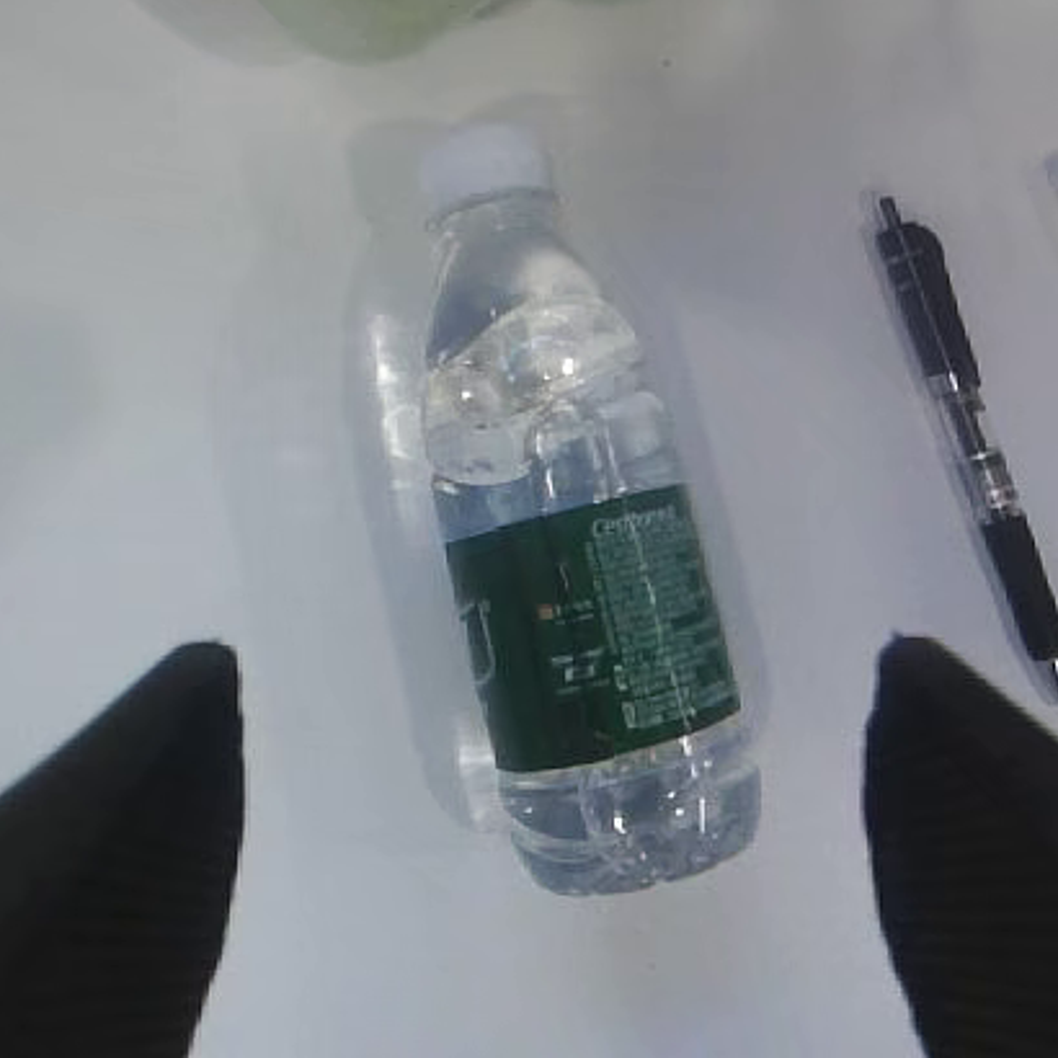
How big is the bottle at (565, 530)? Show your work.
Real size ≈ 17.7 cm
Edge pixels: (465, 127), (654, 883)
Size in pixels = √((654 - 465)² + (883 - 127)²) = 779 px
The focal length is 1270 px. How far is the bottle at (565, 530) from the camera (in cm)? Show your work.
Distance = focal length × real size / size in pixels = 1270 × 17.7 / 779 = 28.9 cm
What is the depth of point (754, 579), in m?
0.338
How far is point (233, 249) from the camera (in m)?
0.333
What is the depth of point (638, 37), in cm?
35.7
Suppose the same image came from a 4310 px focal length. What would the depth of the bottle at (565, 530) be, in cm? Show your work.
Distance = focal length × real size / size in pixels = 4310 × 17.7 / 779 = 97.9 cm
